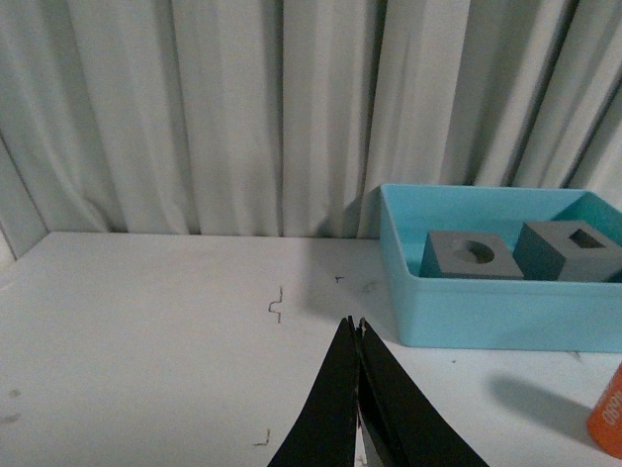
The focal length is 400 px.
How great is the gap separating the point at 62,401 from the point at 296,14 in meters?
0.489

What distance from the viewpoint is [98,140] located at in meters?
0.573

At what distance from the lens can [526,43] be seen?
49.0cm

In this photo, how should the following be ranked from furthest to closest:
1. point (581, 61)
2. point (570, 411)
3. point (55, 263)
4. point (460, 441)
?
point (55, 263) > point (581, 61) > point (570, 411) > point (460, 441)

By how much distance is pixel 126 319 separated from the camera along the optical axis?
489 millimetres

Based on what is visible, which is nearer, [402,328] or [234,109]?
[402,328]

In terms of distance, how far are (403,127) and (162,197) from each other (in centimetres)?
37.2

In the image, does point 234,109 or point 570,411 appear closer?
point 570,411

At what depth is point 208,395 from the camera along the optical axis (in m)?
0.396

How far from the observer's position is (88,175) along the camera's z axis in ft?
1.993

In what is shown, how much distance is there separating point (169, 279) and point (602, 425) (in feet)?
1.688

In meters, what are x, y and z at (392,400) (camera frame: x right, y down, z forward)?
(0.015, 0.030, 0.070)

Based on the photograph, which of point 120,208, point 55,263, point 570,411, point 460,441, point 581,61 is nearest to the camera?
point 460,441

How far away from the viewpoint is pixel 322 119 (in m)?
0.534

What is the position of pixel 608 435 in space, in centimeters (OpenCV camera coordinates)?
(26.3, 17.9, 34.4)

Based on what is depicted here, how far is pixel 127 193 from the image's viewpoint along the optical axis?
0.603 meters

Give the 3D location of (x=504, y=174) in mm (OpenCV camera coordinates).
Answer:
(294, -89, 597)

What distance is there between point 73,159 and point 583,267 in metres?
0.706

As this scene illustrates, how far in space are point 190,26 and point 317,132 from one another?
0.202 m

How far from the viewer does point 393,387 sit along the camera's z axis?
2.89 inches

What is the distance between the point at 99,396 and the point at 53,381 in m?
0.058

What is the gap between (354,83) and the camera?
1.679ft

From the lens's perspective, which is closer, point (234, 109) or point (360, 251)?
point (234, 109)
